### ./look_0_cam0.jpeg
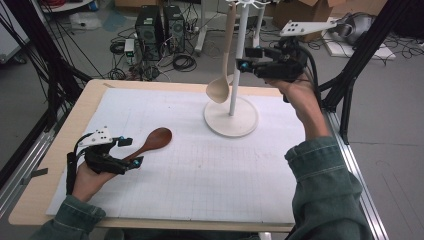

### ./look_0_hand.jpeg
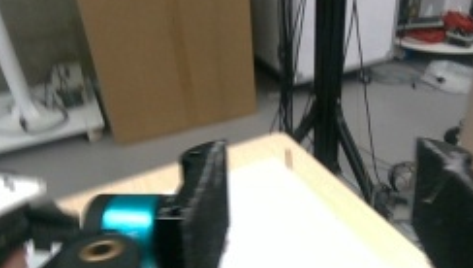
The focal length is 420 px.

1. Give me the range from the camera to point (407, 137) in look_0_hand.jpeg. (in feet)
6.5
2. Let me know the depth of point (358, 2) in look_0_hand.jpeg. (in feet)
7.5
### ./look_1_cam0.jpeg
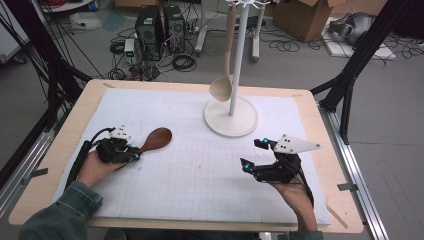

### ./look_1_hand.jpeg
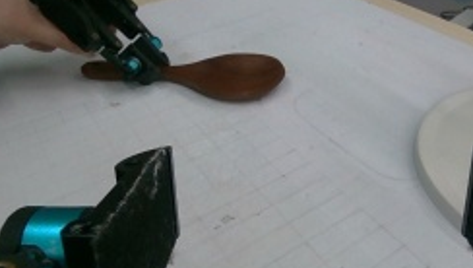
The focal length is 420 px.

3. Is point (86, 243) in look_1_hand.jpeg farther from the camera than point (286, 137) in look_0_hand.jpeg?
No.
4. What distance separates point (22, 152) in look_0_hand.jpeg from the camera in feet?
6.9
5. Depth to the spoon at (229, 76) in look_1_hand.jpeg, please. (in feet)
1.4
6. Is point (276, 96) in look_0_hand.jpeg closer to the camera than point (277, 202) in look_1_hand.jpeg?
No.
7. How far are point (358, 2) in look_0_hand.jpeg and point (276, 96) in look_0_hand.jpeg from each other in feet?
2.2
